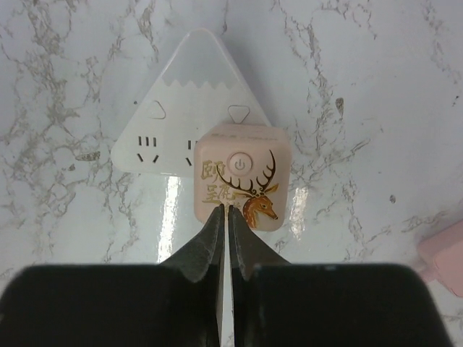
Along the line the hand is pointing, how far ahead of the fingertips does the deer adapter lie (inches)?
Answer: 1.1
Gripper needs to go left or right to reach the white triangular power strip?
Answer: left
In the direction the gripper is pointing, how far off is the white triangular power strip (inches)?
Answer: 4.2
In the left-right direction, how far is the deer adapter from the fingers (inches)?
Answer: right: 0.3
